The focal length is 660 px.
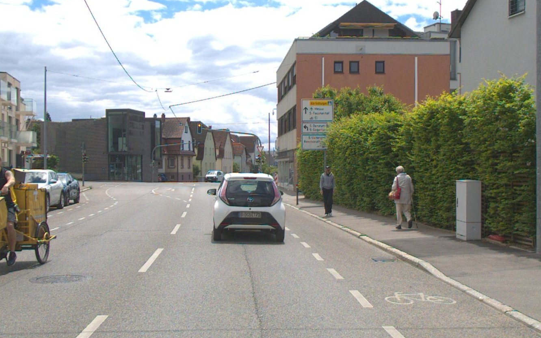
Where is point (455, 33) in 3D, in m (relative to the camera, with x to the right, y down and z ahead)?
(7.38, -5.14, 26.19)

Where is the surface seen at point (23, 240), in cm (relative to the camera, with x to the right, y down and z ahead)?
(-394, 109, 1039)

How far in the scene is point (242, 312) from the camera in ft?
23.7

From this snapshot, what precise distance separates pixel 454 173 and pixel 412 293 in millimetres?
7156

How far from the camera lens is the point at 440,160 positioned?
16047 mm

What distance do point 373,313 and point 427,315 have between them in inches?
22.9

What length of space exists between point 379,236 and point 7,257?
847 cm

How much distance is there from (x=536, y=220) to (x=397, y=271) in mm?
3110

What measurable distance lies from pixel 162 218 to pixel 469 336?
16.0m

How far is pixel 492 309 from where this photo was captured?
759 centimetres

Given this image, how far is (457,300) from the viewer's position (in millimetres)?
8135

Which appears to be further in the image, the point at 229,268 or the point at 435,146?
the point at 435,146

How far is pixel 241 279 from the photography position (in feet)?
31.2

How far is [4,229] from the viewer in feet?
30.7

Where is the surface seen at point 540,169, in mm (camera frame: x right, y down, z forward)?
(4659, 1, 11382)

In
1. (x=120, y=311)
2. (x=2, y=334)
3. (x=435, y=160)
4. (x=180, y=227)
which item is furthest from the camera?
(x=180, y=227)

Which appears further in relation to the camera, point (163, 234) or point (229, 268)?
point (163, 234)

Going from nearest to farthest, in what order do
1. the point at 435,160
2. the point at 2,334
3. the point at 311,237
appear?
the point at 2,334
the point at 311,237
the point at 435,160

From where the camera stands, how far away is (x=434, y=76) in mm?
47759

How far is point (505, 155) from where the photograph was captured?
12.9 m

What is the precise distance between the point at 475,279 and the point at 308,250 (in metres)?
4.20

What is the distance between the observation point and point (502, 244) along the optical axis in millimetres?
12629

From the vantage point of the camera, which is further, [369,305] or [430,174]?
[430,174]
